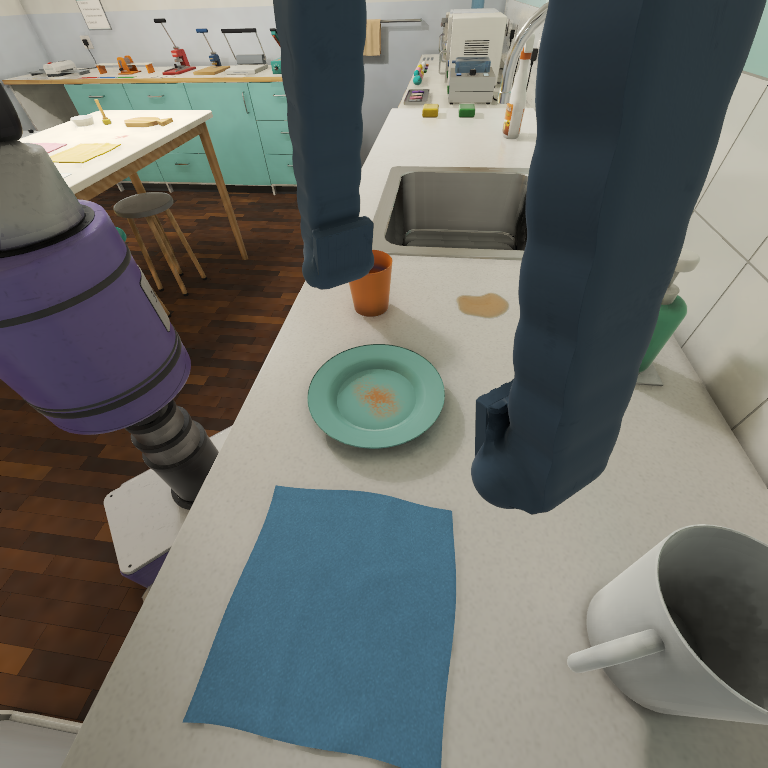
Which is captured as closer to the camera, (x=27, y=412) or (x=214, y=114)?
(x=27, y=412)

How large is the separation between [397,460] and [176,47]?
4.11 m

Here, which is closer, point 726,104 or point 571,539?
point 726,104

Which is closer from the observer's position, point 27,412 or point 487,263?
point 487,263

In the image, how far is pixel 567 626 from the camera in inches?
12.41

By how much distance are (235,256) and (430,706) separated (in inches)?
111.66

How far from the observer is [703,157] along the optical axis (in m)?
0.07

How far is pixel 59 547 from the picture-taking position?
1266mm

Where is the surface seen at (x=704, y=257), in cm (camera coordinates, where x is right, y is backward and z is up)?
(45.3, -51.4, 17.9)

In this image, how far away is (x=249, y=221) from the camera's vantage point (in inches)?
118.39

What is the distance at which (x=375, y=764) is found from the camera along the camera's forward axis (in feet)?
0.86

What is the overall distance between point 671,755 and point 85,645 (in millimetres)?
1448

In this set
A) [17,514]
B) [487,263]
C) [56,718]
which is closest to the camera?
[487,263]

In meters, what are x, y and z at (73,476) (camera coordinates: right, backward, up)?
(-1.240, -1.452, -0.370)

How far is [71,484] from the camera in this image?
1.43 m

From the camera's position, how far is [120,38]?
3.13 metres

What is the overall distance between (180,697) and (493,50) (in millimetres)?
2577

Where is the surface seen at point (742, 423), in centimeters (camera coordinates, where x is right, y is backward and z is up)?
(42.6, -43.2, -4.7)

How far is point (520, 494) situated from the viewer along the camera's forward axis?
0.405 feet

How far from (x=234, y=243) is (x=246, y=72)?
52.52 inches

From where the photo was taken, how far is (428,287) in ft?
2.20

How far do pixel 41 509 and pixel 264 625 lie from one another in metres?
1.59

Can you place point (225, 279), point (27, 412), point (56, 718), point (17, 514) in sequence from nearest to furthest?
point (56, 718) < point (17, 514) < point (27, 412) < point (225, 279)
